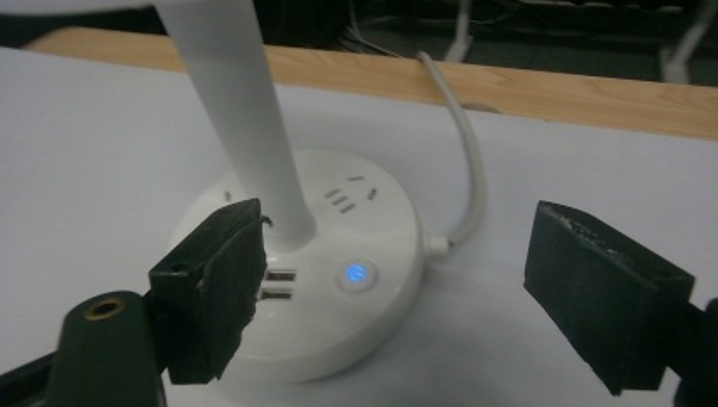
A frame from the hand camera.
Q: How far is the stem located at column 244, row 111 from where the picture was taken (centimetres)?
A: 11.1 centimetres
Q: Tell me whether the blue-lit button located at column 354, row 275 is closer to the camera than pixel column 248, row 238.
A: no
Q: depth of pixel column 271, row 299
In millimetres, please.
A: 147 millimetres
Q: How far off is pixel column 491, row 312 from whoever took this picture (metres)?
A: 0.165 metres
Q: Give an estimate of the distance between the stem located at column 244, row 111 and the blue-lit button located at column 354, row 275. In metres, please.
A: 0.076 metres
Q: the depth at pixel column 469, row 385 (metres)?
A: 0.146 metres
